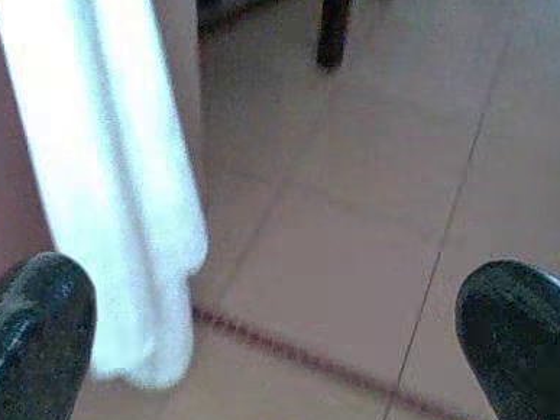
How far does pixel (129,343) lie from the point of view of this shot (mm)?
645 mm.
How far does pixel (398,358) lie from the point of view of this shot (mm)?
840 mm.
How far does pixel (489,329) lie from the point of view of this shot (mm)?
95 mm.
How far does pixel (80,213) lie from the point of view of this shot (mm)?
504 mm.
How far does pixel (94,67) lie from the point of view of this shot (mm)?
415 mm.
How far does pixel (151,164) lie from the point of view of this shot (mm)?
509 mm.
